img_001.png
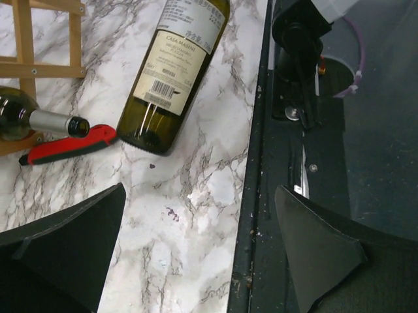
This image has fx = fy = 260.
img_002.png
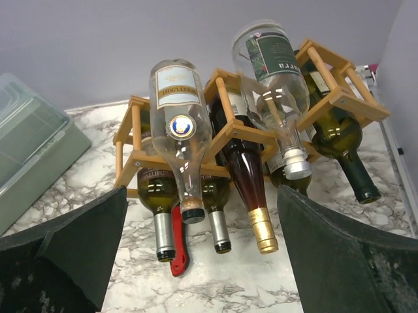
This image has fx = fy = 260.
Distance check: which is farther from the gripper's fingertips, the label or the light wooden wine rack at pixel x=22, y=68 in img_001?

light wooden wine rack

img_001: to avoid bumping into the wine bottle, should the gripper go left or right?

right

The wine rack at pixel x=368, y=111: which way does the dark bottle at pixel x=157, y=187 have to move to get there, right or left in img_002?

right

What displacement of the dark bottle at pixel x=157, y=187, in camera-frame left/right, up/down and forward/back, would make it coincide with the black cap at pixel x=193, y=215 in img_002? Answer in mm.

right 64, then down 22, then back 101

